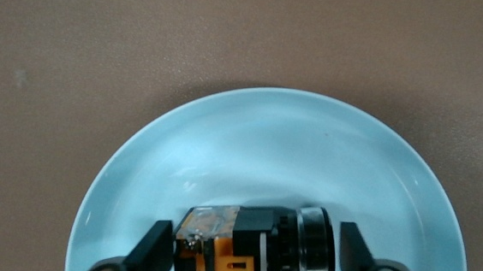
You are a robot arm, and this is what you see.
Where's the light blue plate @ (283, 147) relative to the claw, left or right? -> Right.
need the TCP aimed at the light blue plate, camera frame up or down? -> Up.
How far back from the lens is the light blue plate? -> Roughly 6.4 in.
